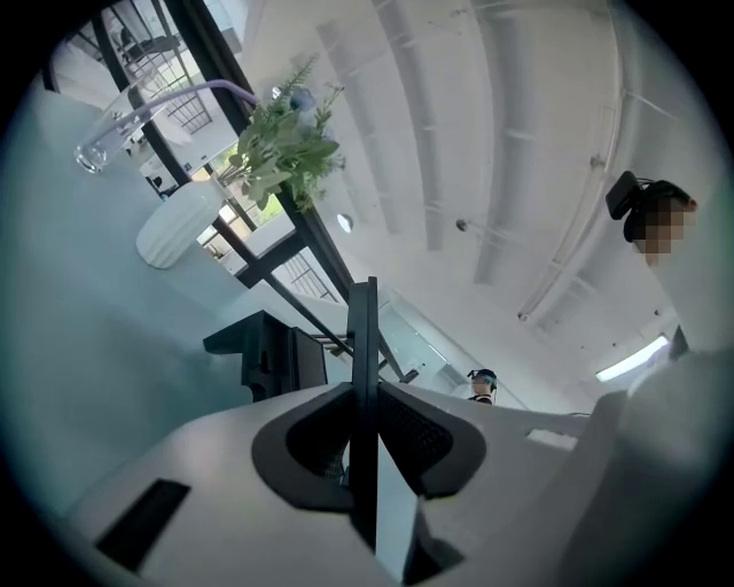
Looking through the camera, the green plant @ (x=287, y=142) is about 17 cm away.
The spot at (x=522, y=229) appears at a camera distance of 196 cm.
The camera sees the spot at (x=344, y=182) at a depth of 449 cm.
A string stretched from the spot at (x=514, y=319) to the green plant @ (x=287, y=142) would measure 401 cm.
